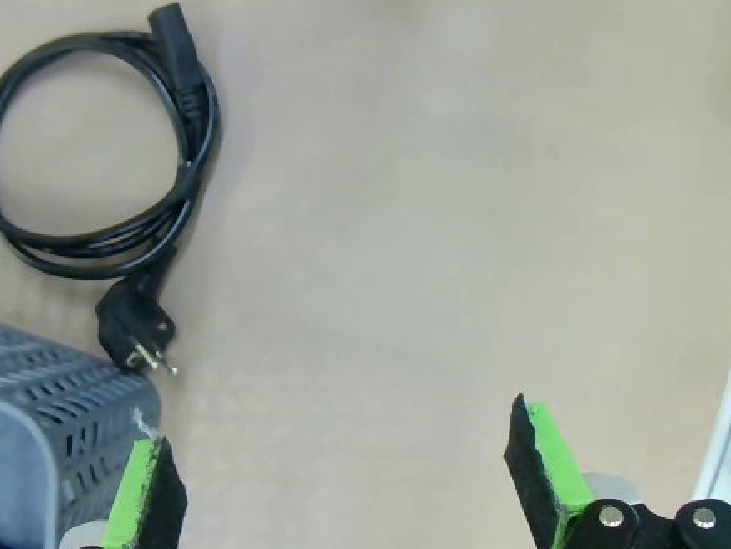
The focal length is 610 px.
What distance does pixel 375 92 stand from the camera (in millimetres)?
306

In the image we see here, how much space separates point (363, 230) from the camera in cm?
30.8

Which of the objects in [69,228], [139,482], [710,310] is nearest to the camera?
[139,482]

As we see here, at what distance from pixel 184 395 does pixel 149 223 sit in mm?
95

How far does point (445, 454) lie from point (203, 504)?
13.9 centimetres

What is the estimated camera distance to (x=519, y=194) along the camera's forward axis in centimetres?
30.3

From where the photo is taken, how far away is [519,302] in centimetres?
30.4

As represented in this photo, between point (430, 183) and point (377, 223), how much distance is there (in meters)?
0.03

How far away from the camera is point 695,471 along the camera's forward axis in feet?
0.98

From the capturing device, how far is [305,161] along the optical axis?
1.015 ft

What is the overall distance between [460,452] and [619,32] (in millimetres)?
244

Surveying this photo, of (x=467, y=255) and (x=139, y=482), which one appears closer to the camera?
(x=139, y=482)

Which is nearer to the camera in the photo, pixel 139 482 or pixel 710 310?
pixel 139 482

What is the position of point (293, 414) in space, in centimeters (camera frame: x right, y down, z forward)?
(-3.8, 7.4, 31.3)

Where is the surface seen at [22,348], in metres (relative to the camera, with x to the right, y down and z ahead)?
(-0.181, 0.039, 0.284)

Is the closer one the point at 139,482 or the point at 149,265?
the point at 139,482

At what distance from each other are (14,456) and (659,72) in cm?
44.1

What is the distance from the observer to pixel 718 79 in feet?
0.96

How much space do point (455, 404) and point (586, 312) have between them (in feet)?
0.27

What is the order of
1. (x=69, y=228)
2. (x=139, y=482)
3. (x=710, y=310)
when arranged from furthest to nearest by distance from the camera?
(x=69, y=228) > (x=710, y=310) > (x=139, y=482)

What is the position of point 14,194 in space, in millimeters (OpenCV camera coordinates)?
(-211, -49, 321)

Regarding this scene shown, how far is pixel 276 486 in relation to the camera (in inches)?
12.38

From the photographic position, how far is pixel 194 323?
1.034 ft
